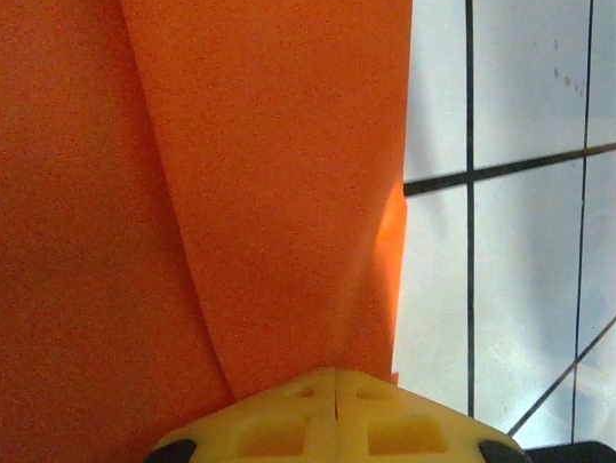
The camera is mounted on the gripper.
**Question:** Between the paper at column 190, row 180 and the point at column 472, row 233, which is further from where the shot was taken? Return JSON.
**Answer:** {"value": "point at column 472, row 233"}

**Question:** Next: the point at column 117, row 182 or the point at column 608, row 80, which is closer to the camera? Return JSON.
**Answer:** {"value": "point at column 117, row 182"}

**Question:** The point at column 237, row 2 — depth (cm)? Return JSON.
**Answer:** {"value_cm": 7.2}

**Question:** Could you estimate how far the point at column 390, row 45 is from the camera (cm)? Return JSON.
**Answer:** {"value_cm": 9.7}

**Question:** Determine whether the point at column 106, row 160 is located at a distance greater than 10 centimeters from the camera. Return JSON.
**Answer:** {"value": false}

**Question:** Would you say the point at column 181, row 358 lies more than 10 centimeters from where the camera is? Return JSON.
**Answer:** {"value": false}

